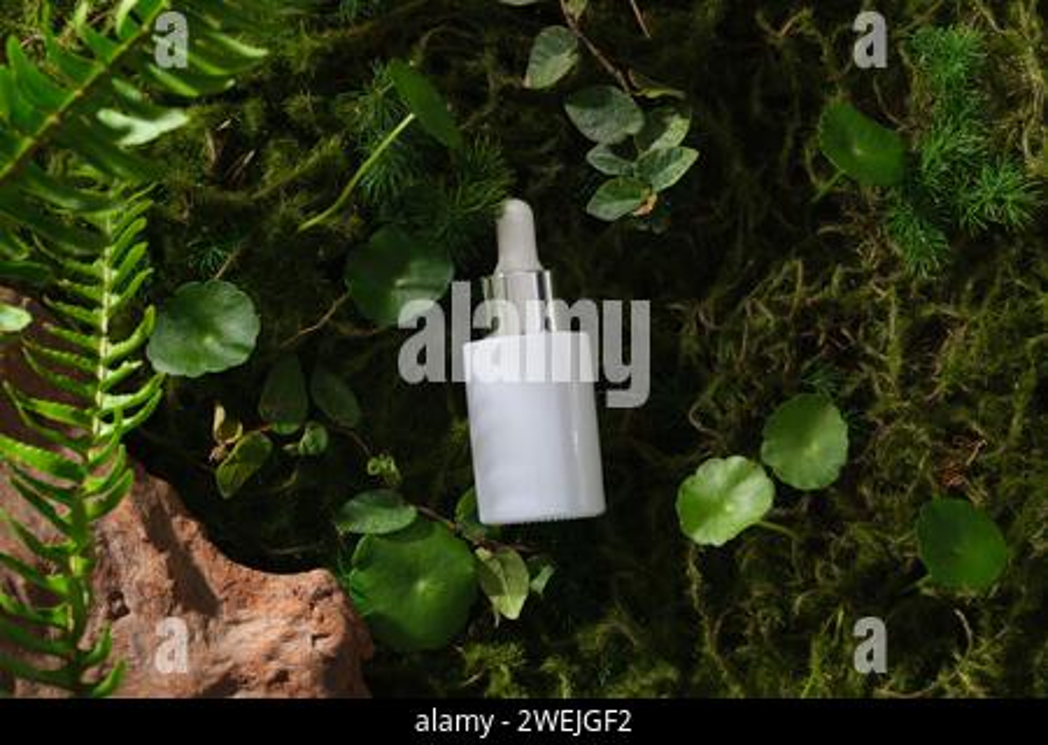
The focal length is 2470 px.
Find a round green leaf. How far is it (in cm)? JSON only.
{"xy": [413, 585], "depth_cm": 72.1}
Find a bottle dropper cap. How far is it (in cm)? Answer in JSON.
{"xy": [527, 403], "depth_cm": 70.5}
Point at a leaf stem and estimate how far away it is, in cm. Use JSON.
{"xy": [359, 175], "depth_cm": 71.3}
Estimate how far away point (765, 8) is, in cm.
73.7
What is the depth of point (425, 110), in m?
0.702
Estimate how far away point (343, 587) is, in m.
0.722
